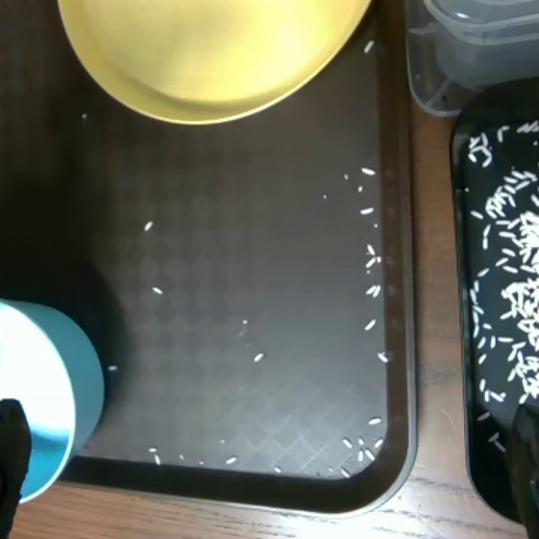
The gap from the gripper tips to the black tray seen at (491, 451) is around 7.7 inches.
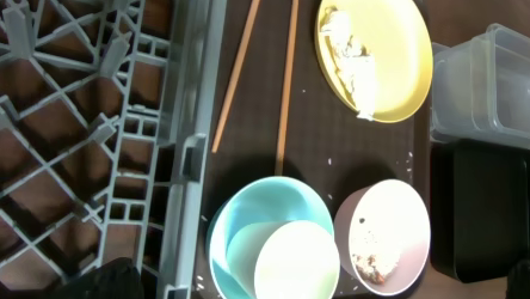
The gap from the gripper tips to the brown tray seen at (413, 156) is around 16.8 inches.
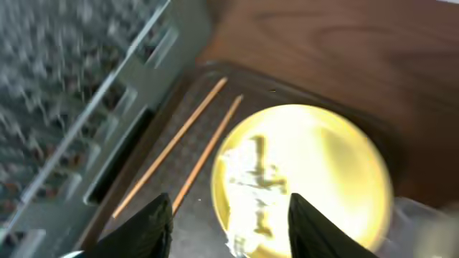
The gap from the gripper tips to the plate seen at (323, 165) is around 8.1 inches.
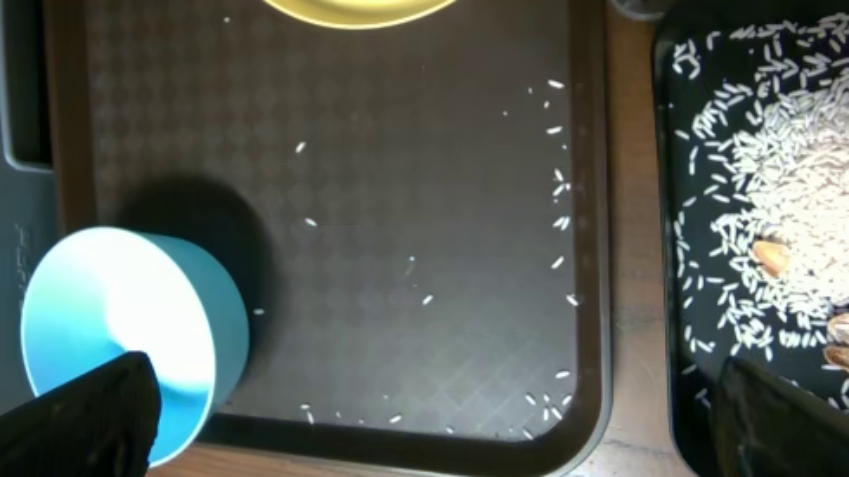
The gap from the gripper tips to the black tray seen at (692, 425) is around 7.7 inches.
